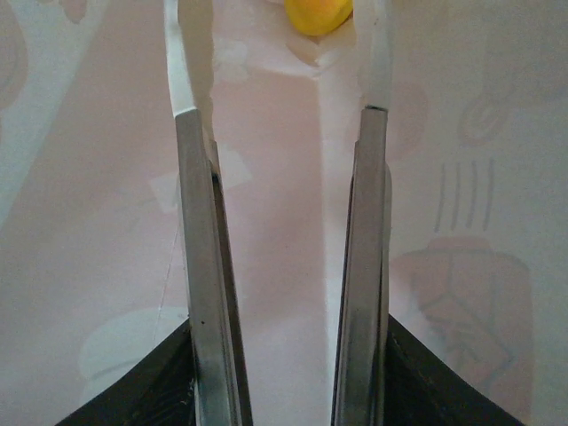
Operator: Which is nearer to us in this shot, pixel (x=442, y=326) or pixel (x=215, y=394)?
[a] pixel (x=442, y=326)
[b] pixel (x=215, y=394)
Robot: [b] pixel (x=215, y=394)
Operator: Pixel (x=253, y=221): less than 10 cm from camera?
[a] Yes
[b] No
Robot: [b] No
Operator: Order pixel (x=516, y=384) and pixel (x=340, y=84) by distance to the camera: which is closest?
[a] pixel (x=516, y=384)
[b] pixel (x=340, y=84)
Robot: [a] pixel (x=516, y=384)
Operator: What is the depth value of pixel (x=449, y=58)?
[a] 39 cm
[b] 16 cm
[c] 25 cm
Robot: [b] 16 cm
